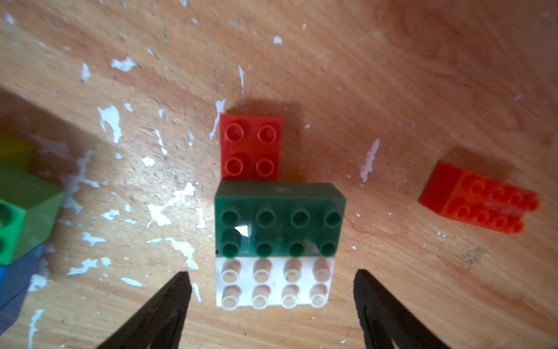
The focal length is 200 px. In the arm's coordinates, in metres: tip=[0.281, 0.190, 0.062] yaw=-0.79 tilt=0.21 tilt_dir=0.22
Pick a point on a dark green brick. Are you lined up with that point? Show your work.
Dark green brick: pixel (291, 215)
Going straight down, the gripper lands at: (273, 271)
Error right in the image ~ 0.008 m
Error up in the image ~ 0.030 m
Image right, in the arm's axes = (cos(yaw), sin(yaw)) = (cos(-0.79), sin(-0.79)) = (0.704, -0.710)
Image up, in the arm's axes = (-sin(yaw), cos(yaw)) = (0.710, 0.704)
Move = error right * image right + error up * image up = 0.008 * (0.704, -0.710) + 0.030 * (0.710, 0.704) = (0.027, 0.015) m
Target = tip + move = (0.281, 0.190) + (0.027, 0.015) = (0.308, 0.205) m
Distance to move = sqrt(0.027**2 + 0.015**2) = 0.031 m
Lined up (within 0.02 m)? 0.031 >= 0.02, so no
